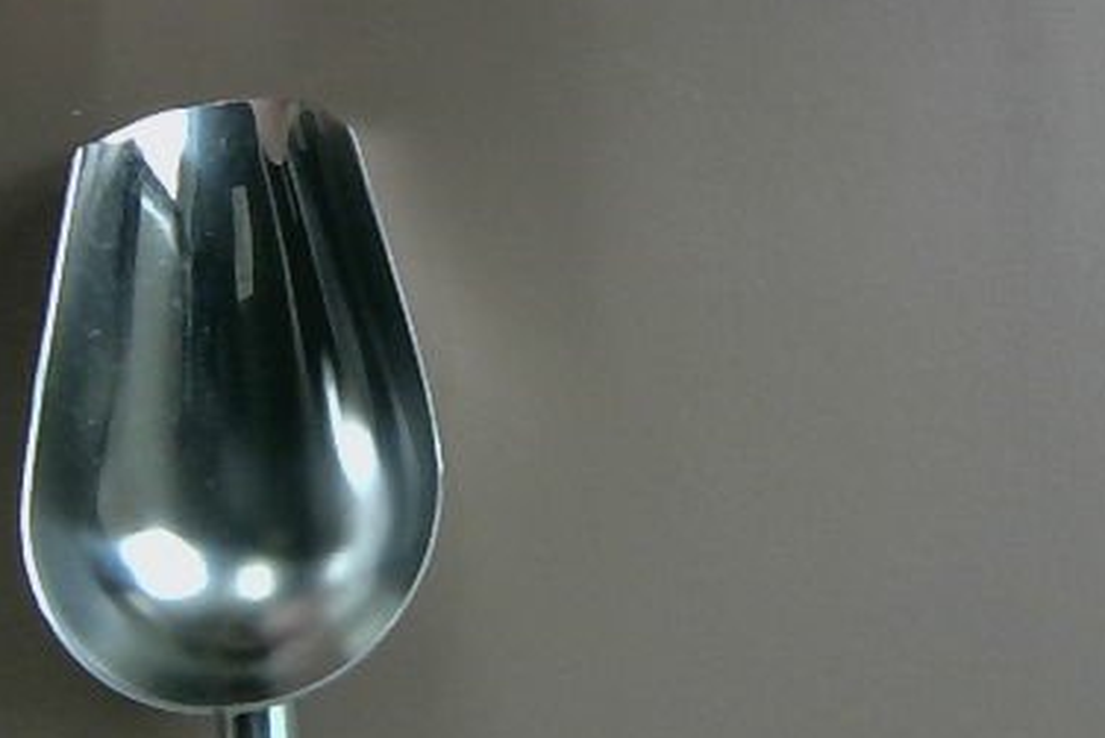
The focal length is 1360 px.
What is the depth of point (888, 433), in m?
0.36
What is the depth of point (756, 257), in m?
0.36
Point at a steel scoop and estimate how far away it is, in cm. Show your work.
Position in the image: (236, 448)
Edge pixels: (21, 486), (437, 522)
Span in pixels = √((437 - 21)² + (522 - 486)²) = 418 px
Physical span ≈ 9.7 cm
Depth = focal length × physical span / span in pixels = 1360 × 9.7 / 418 = 31.6 cm
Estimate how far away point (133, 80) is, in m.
0.35
